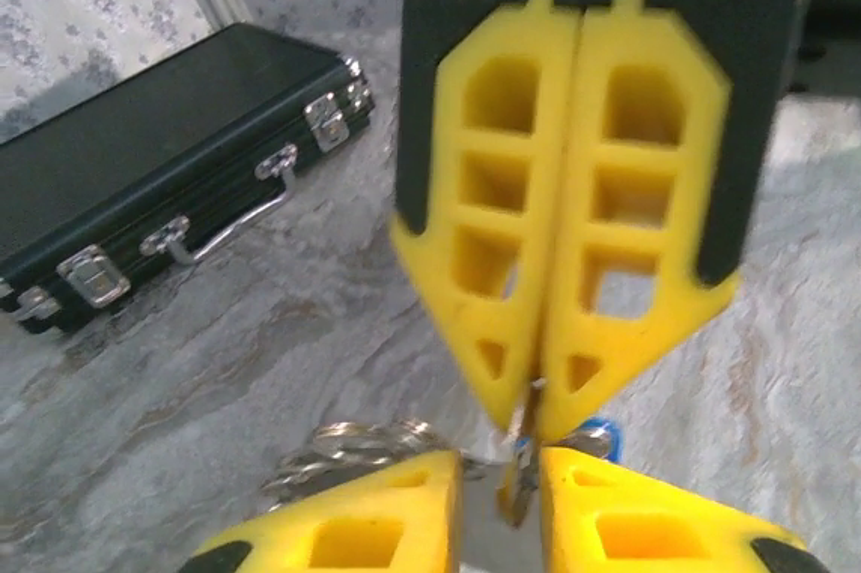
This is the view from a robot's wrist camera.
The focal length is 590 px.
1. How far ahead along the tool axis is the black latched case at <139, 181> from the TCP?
around 30.8 centimetres
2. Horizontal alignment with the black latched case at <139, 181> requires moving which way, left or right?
left
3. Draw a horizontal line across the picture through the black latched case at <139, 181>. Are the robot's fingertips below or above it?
below
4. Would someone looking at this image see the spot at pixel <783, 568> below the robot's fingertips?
yes
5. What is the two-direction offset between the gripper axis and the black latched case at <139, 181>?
left: 24.0 centimetres / down: 5.0 centimetres
